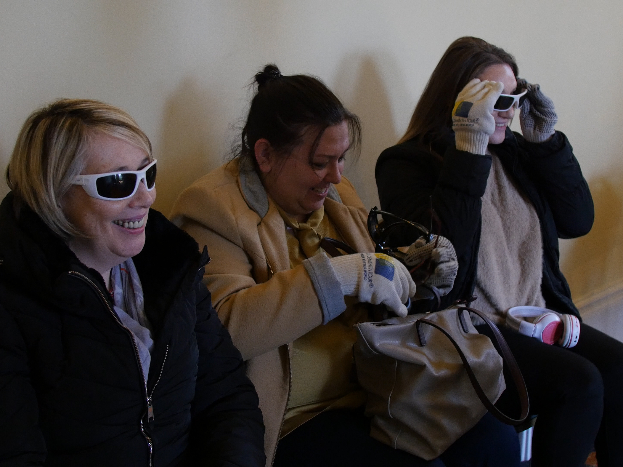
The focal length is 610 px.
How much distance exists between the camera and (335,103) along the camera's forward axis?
4.83 feet

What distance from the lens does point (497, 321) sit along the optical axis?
1.75m

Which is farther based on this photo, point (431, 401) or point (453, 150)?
point (453, 150)

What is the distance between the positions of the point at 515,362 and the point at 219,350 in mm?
628

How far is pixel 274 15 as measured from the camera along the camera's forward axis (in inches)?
68.2

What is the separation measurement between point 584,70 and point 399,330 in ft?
6.10

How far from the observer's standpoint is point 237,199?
143 centimetres

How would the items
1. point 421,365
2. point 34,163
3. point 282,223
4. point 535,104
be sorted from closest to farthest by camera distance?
point 34,163
point 421,365
point 282,223
point 535,104

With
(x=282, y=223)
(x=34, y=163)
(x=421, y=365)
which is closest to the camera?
(x=34, y=163)

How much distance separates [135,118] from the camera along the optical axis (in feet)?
5.02

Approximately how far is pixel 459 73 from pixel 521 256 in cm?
59

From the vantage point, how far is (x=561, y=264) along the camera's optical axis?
2673mm

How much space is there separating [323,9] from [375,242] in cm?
77

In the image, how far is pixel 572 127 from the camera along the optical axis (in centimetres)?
258

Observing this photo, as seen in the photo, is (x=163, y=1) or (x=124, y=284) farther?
(x=163, y=1)

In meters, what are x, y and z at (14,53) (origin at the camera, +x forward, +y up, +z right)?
(1.33, 0.39, -0.63)

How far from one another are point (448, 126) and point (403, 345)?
832mm

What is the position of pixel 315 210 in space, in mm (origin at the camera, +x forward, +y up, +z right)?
(1563, 59, 10)

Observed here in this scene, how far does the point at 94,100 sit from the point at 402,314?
0.79 m

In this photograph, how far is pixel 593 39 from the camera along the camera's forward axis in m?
2.58

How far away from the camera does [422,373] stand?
4.11ft

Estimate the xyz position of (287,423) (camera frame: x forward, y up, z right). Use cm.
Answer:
(139, -43, -5)

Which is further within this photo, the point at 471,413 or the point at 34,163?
the point at 471,413
